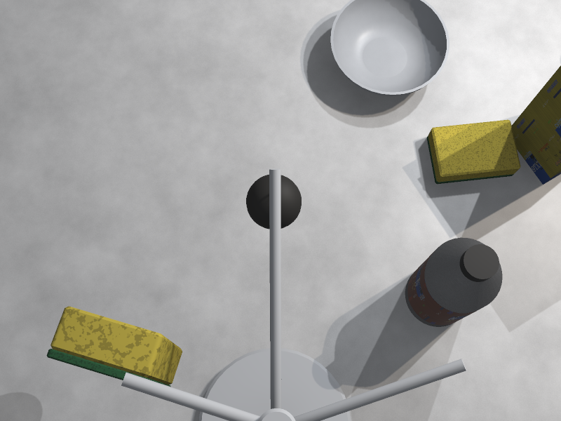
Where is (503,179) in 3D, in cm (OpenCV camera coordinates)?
(25.1, -3.4, 78.9)

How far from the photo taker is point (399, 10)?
0.826 metres

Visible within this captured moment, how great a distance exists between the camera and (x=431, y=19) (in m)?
0.810

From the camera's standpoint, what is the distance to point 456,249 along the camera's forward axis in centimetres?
62.5

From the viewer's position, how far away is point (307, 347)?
2.409 feet

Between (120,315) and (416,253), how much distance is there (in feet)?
1.064

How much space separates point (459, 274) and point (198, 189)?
0.311 m

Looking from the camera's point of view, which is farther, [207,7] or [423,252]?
[207,7]

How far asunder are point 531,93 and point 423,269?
0.963 ft

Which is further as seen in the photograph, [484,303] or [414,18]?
[414,18]

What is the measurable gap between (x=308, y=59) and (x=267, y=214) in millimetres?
390

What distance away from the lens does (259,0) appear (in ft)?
2.792

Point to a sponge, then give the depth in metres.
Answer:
(472, 151), 0.769 metres

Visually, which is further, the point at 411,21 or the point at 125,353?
the point at 411,21

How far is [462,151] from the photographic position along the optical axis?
2.522 ft

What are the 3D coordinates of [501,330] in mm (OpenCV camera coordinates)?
(233, 127, 741)

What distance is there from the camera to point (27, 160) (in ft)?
2.590

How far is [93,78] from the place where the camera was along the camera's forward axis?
81.9 centimetres

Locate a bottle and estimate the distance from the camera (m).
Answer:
(454, 282), 0.615 m
